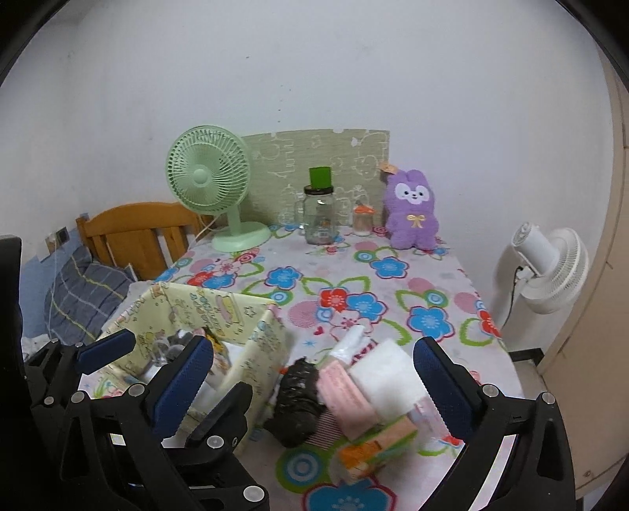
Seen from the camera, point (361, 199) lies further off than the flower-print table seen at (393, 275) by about 20.2 centimeters.
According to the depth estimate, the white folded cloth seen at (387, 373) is 24.1 centimeters from the camera.
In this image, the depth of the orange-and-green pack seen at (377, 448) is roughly 15.3 centimeters.
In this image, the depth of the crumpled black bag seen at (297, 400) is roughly 22.4 centimeters.
